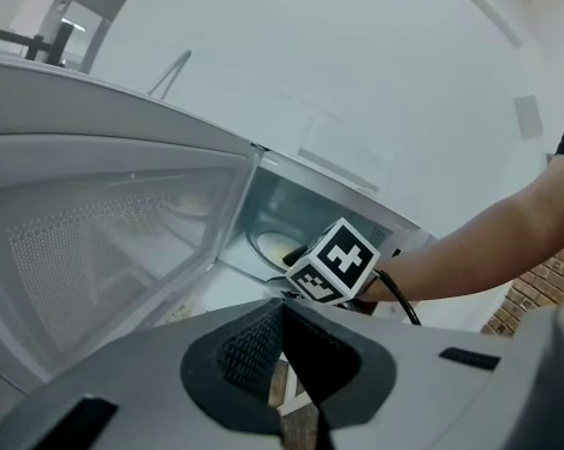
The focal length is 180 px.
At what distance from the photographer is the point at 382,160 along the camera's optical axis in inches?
21.89

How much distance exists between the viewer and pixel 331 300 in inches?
7.43

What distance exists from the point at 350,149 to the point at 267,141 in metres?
0.283

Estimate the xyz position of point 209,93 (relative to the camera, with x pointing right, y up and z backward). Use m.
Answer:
(-0.264, 0.477, -0.528)

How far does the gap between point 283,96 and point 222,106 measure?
0.218 m

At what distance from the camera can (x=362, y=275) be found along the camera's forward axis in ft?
0.585

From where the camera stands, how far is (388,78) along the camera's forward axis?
1.542ft

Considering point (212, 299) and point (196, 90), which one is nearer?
point (212, 299)

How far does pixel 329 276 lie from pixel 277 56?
71.6 cm

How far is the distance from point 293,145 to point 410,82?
527 millimetres

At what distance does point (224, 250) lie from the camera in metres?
0.340

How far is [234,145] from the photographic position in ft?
0.606

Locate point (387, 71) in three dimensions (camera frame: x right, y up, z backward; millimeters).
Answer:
(388, 552, -462)

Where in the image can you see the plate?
(272, 248)

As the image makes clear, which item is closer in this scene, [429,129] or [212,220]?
[212,220]

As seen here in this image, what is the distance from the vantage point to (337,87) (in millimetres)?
500

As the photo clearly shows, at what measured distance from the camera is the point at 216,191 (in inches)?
8.63
